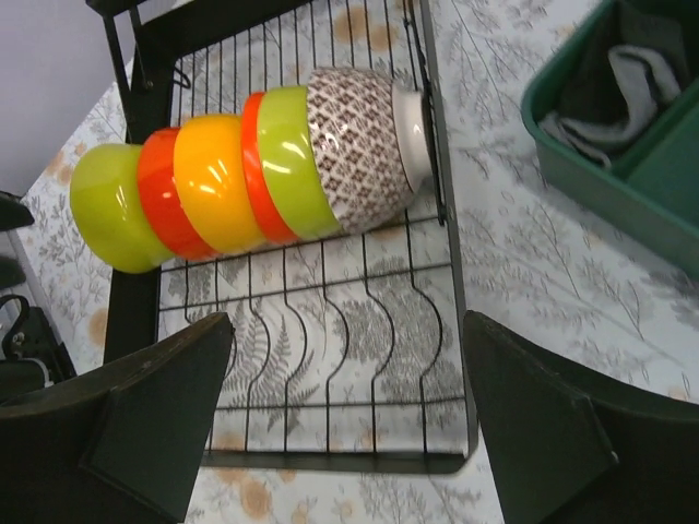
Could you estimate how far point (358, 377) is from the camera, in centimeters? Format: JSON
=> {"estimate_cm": 33.3}
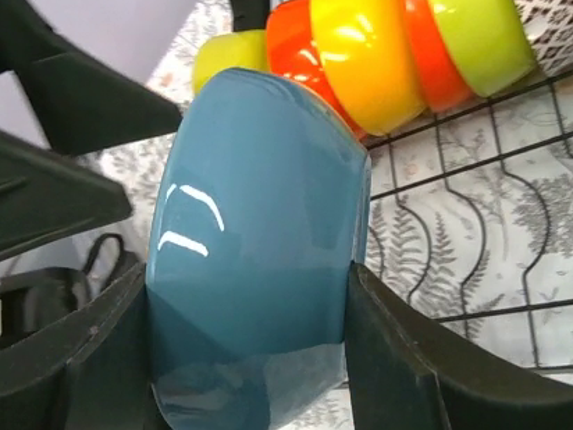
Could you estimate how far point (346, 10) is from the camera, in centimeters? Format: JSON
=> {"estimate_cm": 31.7}
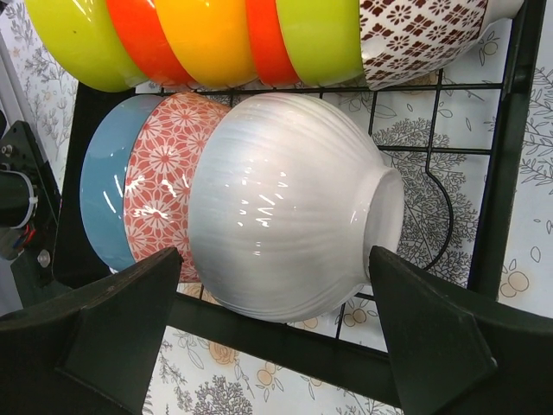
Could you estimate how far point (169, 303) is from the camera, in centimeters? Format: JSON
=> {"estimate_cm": 13.5}
